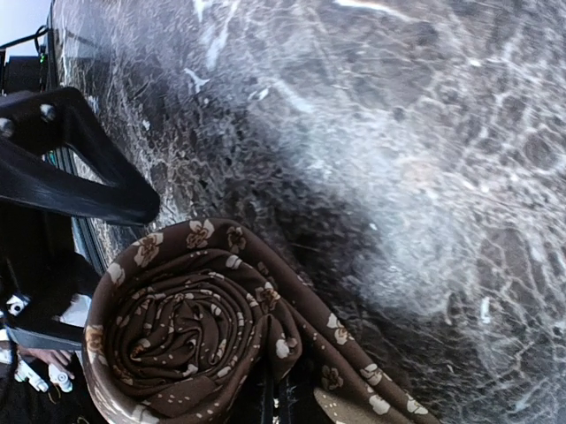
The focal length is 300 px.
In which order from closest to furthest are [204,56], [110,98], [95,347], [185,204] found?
[95,347]
[204,56]
[185,204]
[110,98]

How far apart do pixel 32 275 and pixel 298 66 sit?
164 mm

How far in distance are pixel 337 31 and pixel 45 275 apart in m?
0.180

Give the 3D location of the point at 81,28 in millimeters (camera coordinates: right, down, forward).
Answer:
(-184, -176, 211)

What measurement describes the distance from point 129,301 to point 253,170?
0.181 feet

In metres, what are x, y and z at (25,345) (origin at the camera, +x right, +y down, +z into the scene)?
(-0.129, 0.069, 0.109)

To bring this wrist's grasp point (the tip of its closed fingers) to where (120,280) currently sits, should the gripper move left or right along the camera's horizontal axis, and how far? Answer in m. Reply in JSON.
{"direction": "left", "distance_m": 0.042}

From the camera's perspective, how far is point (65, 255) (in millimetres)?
150

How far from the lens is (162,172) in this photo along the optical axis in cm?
13.3

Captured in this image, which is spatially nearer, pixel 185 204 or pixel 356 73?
pixel 356 73

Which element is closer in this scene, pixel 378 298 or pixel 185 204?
pixel 378 298

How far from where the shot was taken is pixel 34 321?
4.38 inches

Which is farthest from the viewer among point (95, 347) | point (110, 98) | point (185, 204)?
point (110, 98)

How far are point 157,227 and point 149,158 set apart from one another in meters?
0.035

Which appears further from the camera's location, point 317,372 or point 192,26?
point 192,26

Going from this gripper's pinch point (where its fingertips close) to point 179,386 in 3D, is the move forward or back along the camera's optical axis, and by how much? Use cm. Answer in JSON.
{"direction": "back", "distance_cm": 2.7}

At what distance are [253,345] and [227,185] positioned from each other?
0.055m

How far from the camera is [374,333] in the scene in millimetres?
77

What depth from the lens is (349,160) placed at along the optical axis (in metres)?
0.074

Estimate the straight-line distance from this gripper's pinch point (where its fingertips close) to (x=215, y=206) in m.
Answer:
0.061

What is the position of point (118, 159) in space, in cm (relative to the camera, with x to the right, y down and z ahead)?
(-5.6, -1.9, 9.8)

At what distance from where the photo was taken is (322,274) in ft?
0.279

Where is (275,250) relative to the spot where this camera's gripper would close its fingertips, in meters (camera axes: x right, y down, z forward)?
(0.000, -0.040, 0.002)

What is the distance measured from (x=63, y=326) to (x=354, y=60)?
6.41 inches

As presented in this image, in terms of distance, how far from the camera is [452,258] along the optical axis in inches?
2.38

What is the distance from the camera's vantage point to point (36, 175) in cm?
7.3

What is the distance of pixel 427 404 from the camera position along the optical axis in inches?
2.64
